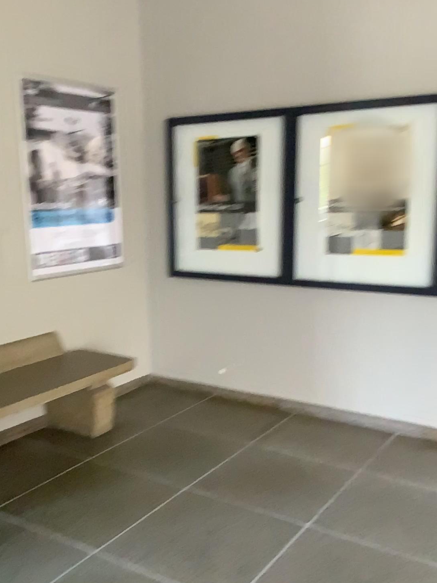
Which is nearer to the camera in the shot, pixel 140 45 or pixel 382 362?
pixel 382 362

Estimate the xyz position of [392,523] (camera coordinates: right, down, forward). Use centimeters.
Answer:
(79, 105, 291)

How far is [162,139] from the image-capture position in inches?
187

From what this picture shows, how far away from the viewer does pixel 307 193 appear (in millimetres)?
4198

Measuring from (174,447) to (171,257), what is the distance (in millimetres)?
1598

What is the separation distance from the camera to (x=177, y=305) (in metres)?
4.91

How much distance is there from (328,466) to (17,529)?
1.66 meters

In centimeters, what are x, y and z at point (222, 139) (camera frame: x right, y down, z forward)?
(3, -104, 448)

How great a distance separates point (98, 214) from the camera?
14.6ft

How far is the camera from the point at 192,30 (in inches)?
177

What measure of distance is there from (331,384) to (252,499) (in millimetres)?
1376

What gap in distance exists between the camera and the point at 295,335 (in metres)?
4.41

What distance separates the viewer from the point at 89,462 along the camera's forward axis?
11.7 ft

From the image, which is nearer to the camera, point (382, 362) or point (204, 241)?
point (382, 362)

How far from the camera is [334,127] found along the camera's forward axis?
4.05 m

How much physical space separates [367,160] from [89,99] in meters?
1.83

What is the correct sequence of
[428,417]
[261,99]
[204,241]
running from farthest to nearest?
[204,241]
[261,99]
[428,417]

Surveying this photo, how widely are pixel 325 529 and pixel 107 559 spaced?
38.1 inches

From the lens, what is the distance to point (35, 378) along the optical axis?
11.9 feet

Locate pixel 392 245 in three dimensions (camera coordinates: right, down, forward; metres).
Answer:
(1.05, -0.28, 3.96)

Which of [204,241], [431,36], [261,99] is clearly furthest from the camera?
[204,241]

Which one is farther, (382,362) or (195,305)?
(195,305)

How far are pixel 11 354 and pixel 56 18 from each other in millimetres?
2065
